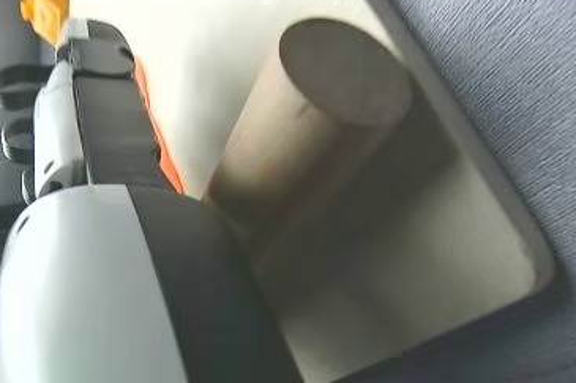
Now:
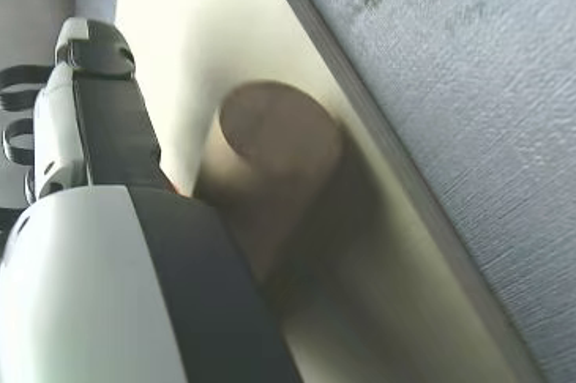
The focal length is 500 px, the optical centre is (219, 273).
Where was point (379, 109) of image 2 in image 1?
out of view
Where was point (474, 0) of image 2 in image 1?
out of view
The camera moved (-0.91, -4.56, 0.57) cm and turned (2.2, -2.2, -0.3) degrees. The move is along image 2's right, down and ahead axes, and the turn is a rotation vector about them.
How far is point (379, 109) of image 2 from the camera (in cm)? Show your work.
Match in image 1: out of view, so can't triangulate
Depth by eye: about 10.4 cm
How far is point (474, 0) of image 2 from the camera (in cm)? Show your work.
Match in image 1: out of view, so can't triangulate
Depth by eye: about 8.0 cm
